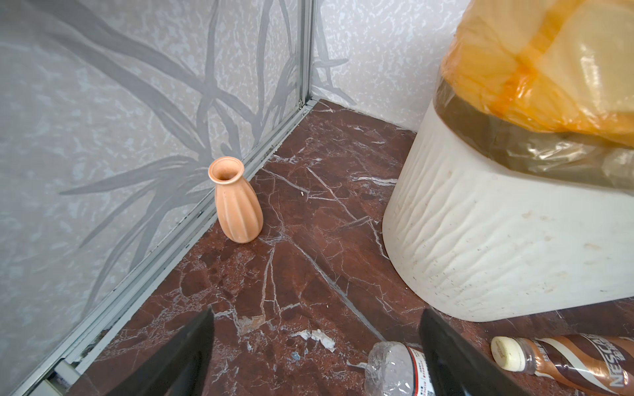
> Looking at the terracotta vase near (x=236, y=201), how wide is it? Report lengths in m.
0.049 m or so.
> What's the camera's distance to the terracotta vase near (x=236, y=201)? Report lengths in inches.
Maybe 10.5 in.
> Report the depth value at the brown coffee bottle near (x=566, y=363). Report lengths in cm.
Close to 24.5 cm.
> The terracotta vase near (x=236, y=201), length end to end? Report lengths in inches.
It comes to about 4.7 in.
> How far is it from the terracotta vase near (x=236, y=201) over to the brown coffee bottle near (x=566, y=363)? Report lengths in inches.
roughly 16.0 in
